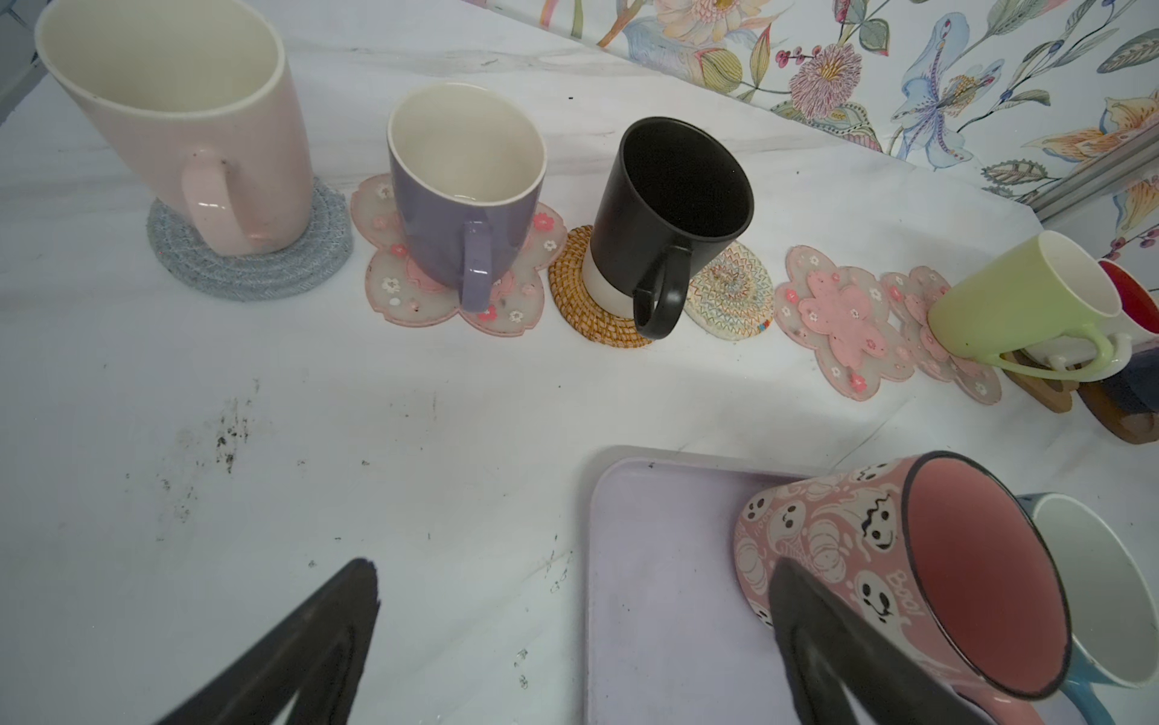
- Ignore everything else; how wide is the black cup @ (678, 194) in centimetres? A rough figure will do. Say it as you would aloud.
- seven centimetres
- What's farther from the viewpoint: the bare pink flower coaster @ (830, 313) or the black cup @ (678, 194)?
- the bare pink flower coaster
- Say the depth of the lavender cup @ (472, 144). [centimetres] A rough figure will do. Say it as you would aloud.
- twenty-seven centimetres
- Estimate how far the grey coaster @ (275, 275) lies from the lavender cup @ (472, 144) in the physical scene. [centimetres] A rough figure will do. Say it as you would aloud.
- fourteen centimetres
